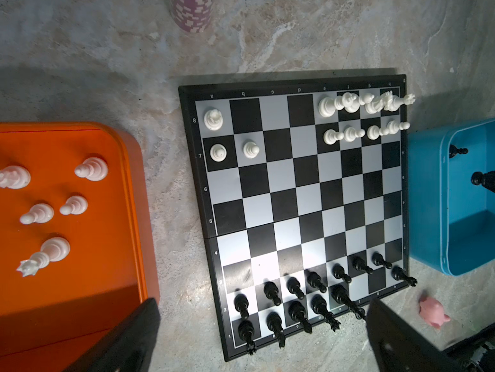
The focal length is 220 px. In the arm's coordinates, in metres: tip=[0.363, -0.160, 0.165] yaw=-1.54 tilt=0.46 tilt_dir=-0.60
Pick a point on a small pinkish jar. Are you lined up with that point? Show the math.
Small pinkish jar: pixel (192, 9)
Going straight down, the gripper lands at: (222, 222)
Gap right in the picture ≈ -0.024 m
Gap up in the picture ≈ 0.177 m
Picture right, in the arm's axes = (cos(yaw), sin(yaw)) = (cos(-1.54), sin(-1.54)) = (0.031, -1.000)
Picture up, in the arm's axes = (-sin(yaw), cos(yaw)) = (1.000, 0.031)
Move = gap right × picture right + gap up × picture up = -0.024 × (0.031, -1.000) + 0.177 × (1.000, 0.031) = (0.176, 0.029) m
Goal = tip + move = (0.363, -0.160) + (0.176, 0.029) = (0.539, -0.131) m
Distance to move = √(0.176² + 0.029²) = 0.178 m
Lined up (within 0.02 m)? 0.178 ≥ 0.02, so no
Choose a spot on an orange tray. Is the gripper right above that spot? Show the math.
Orange tray: pixel (108, 270)
Going straight down, the gripper lands at: (222, 222)
Gap right in the picture ≈ -0.109 m
Gap up in the picture ≈ -0.038 m
Picture right, in the arm's axes = (cos(yaw), sin(yaw)) = (cos(-1.54), sin(-1.54)) = (0.031, -1.000)
Picture up, in the arm's axes = (-sin(yaw), cos(yaw)) = (1.000, 0.031)
Move = gap right × picture right + gap up × picture up = -0.109 × (0.031, -1.000) + (-0.038) × (1.000, 0.031) = (-0.041, 0.108) m
Goal = tip + move = (0.363, -0.160) + (-0.041, 0.108) = (0.322, -0.052) m
Distance to move = √((-0.041)² + 0.108²) = 0.116 m
Lined up (within 0.02 m)? 0.116 ≥ 0.02, so no
